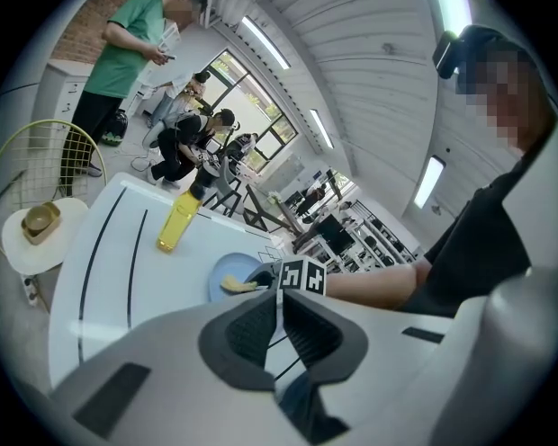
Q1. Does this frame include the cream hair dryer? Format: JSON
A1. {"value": false}

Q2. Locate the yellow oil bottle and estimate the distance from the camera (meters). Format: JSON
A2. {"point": [176, 219], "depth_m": 0.22}

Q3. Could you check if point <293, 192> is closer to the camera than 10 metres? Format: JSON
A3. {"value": true}

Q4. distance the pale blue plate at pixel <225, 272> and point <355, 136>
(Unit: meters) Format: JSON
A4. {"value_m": 3.59}

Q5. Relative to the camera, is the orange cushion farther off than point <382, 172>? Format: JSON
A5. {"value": null}

